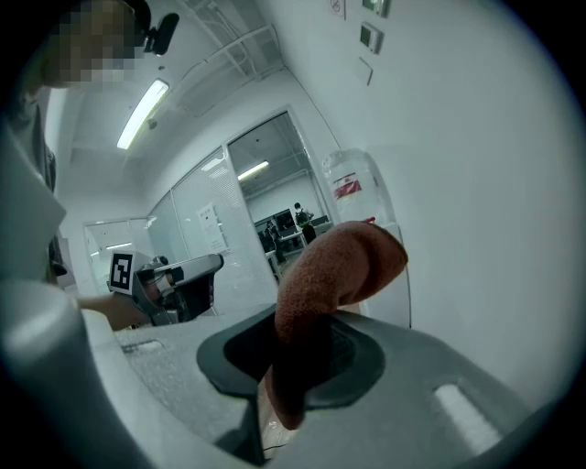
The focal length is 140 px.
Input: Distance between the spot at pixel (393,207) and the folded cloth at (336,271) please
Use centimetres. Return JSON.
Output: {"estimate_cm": 73.3}
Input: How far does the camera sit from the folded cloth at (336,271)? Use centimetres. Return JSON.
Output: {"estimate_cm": 8.2}
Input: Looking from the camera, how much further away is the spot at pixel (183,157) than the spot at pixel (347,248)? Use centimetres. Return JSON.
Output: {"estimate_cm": 158.3}
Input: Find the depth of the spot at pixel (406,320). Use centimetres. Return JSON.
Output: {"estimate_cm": 67.1}
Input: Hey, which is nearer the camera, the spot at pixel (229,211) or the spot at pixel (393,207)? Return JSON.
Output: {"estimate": "spot at pixel (393,207)"}
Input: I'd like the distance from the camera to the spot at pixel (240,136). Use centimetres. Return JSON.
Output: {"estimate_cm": 144.9}
